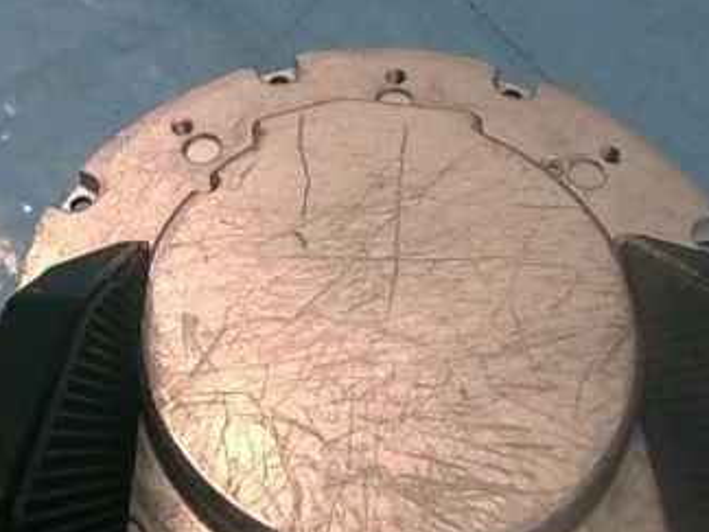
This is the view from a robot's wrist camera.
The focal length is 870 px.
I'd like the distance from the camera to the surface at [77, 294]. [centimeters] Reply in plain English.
In this image, the depth of the surface at [77, 294] is roughly 8.7 cm.

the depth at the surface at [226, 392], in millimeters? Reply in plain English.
The z-distance from the camera to the surface at [226, 392] is 94 mm.

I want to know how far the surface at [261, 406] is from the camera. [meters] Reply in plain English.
In camera coordinates, the surface at [261, 406] has a depth of 0.093 m.

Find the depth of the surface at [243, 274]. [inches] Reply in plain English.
The camera sees the surface at [243, 274] at a depth of 4.0 in.

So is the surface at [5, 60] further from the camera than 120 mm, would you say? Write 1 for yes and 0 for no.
1

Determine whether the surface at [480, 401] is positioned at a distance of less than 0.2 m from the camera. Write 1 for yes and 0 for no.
1

